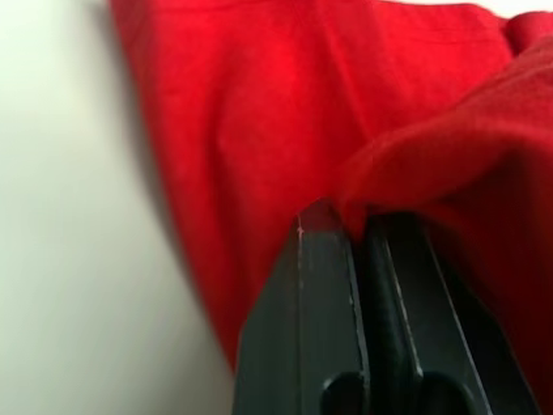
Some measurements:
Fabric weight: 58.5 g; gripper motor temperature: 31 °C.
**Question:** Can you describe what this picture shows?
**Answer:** A dark gripper is pinching a piece of red fabric in front of a plain, pale surface.

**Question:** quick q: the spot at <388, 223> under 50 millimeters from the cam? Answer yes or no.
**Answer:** no

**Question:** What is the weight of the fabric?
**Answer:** 58.5 g

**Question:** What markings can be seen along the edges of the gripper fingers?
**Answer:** There are pale scuffs and worn lines along their edges.

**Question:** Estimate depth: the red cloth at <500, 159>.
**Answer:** about 65 millimeters

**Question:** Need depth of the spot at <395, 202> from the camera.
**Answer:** about 72 millimeters

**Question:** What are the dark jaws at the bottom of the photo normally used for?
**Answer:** They are used for gripping and holding objects.

